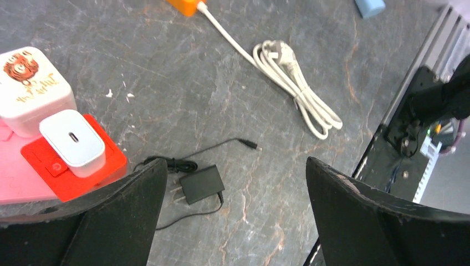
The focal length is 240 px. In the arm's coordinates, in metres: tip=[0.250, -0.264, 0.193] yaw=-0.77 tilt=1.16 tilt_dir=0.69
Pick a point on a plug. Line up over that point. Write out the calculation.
Plug: at (201, 184)
Where the gripper would land: (204, 180)
Error right in the picture ~ -0.004 m
Error up in the picture ~ -0.004 m
Picture right, in the arm's axes = (cos(yaw), sin(yaw)) = (cos(-0.77), sin(-0.77)) = (0.718, -0.696)
Picture up, in the arm's axes = (-sin(yaw), cos(yaw)) = (0.696, 0.718)
Move = error right * picture right + error up * picture up = -0.004 * (0.718, -0.696) + (-0.004) * (0.696, 0.718) = (-0.006, 0.000) m
Target = tip + move = (0.250, -0.264) + (-0.006, 0.000) = (0.244, -0.264) m
Length of the move = sqrt((-0.006)**2 + 0.000**2) = 0.006 m
Already lined up (within 0.02 m)? 0.006 < 0.02, so yes
